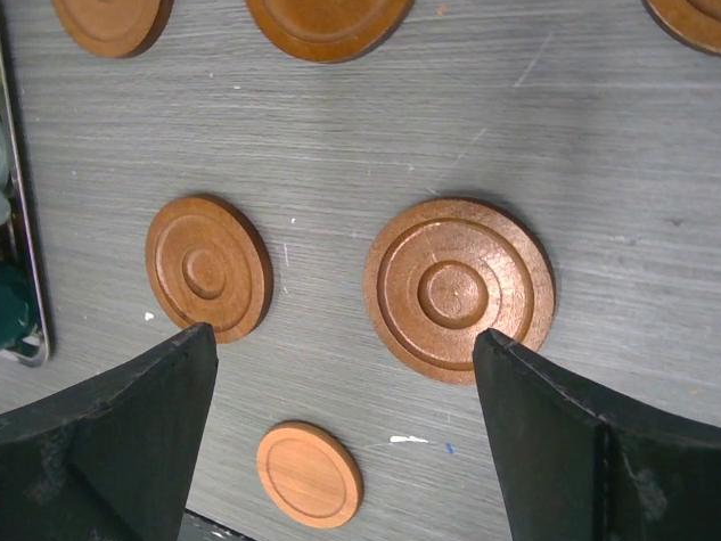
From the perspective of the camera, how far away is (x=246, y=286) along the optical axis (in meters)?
0.341

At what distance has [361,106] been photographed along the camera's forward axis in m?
0.283

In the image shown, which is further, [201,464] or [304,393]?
[201,464]

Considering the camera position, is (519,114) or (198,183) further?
(198,183)

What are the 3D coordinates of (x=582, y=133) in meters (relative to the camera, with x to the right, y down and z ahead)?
(0.108, -0.067, 0.241)

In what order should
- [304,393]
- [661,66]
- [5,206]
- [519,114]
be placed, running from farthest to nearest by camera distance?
[5,206] → [304,393] → [519,114] → [661,66]

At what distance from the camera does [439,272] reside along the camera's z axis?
28.3 cm

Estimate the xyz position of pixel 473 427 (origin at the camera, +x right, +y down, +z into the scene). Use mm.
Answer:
(71, 99, 309)

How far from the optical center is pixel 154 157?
357 millimetres

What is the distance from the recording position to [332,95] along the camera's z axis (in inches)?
11.36

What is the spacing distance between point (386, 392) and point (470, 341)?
0.250 ft

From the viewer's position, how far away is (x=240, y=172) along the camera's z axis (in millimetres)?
329

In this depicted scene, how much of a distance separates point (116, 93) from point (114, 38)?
3.9cm

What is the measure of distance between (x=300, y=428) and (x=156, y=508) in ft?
0.868

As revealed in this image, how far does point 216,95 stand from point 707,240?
0.290 m

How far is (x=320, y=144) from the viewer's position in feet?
0.983

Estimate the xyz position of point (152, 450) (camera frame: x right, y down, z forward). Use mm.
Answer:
(-43, 37, 100)

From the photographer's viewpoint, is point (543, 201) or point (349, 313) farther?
point (349, 313)

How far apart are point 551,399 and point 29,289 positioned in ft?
1.653

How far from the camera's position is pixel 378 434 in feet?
1.118

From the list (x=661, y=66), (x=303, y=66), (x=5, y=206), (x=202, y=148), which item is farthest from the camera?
(x=5, y=206)

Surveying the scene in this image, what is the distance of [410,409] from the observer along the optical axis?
1.063 feet

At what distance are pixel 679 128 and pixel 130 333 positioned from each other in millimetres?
413
